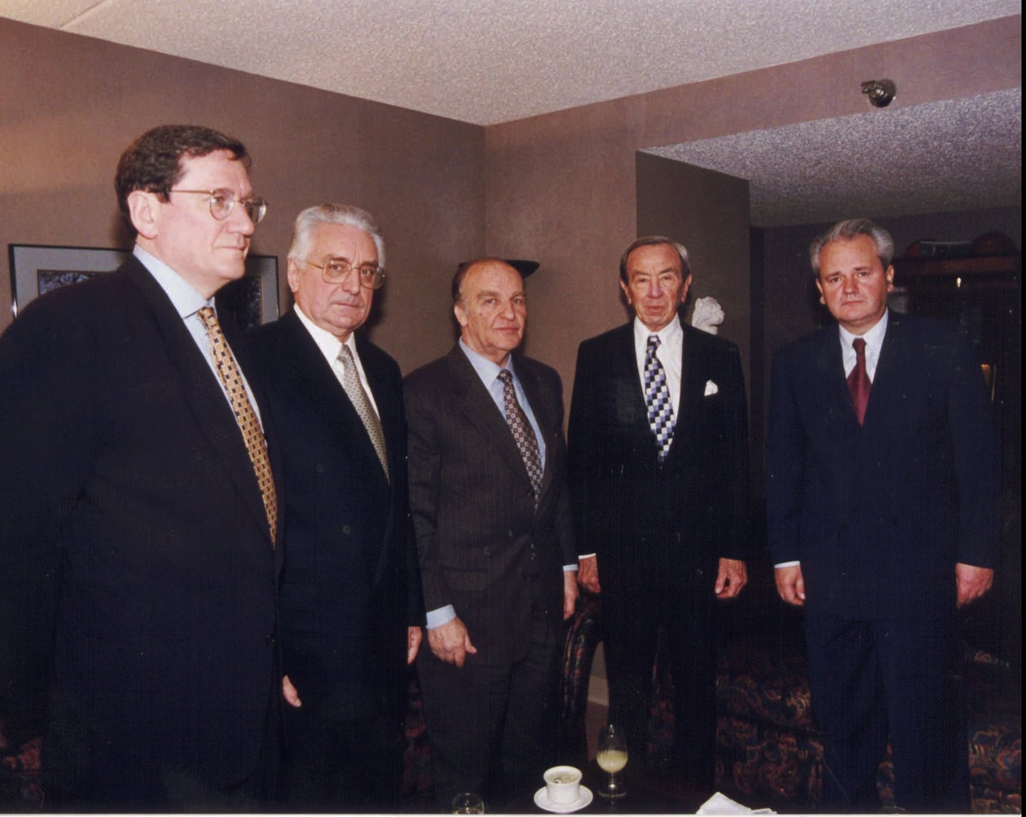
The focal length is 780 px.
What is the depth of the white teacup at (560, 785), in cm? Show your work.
Opposite edges: (563, 765), (563, 804)
Physical size ~ 10.2 cm
Apparent size = 804 - 765 = 39 px
Depth = focal length * physical size / apparent size = 780 * 10.2 / 39 = 204.0 cm
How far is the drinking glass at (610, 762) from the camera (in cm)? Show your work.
Opposite edges: (612, 724), (612, 800)
Physical size ~ 21.0 cm
Apparent size = 800 - 724 = 76 px
Depth = focal length * physical size / apparent size = 780 * 21.0 / 76 = 215.5 cm
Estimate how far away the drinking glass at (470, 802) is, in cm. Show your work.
Opposite edges: (451, 804), (484, 804)
Physical size ~ 8.1 cm
Apparent size = 484 - 451 = 33 px
Depth = focal length * physical size / apparent size = 780 * 8.1 / 33 = 191.5 cm
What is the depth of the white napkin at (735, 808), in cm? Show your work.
Opposite edges: (695, 811), (776, 811)
Physical size ~ 19.7 cm
Apparent size = 776 - 695 = 81 px
Depth = focal length * physical size / apparent size = 780 * 19.7 / 81 = 189.7 cm
